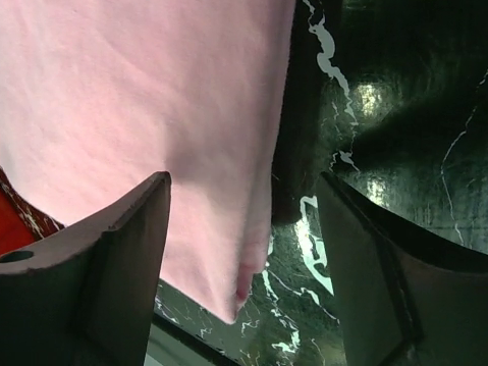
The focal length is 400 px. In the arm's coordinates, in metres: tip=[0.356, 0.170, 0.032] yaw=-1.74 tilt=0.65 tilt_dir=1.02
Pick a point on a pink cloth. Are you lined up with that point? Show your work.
Pink cloth: pixel (113, 13)
Where the gripper would land if lowered vertically: (242, 179)
Offset right in the image ≈ -0.049 m
Offset up in the image ≈ 0.055 m
Image right, in the arm's axes = (cos(yaw), sin(yaw)) = (cos(-1.74), sin(-1.74)) = (-0.168, -0.986)
Image up, in the arm's axes = (-sin(yaw), cos(yaw)) = (0.986, -0.168)
Move = offset right * image right + offset up * image up = -0.049 * (-0.168, -0.986) + 0.055 * (0.986, -0.168) = (0.062, 0.039) m
Goal = tip + move = (0.356, 0.170) + (0.062, 0.039) = (0.418, 0.209) m
Length of the move = sqrt(0.062^2 + 0.039^2) = 0.073 m
Lined up (within 0.02 m)? 0.073 >= 0.02, so no
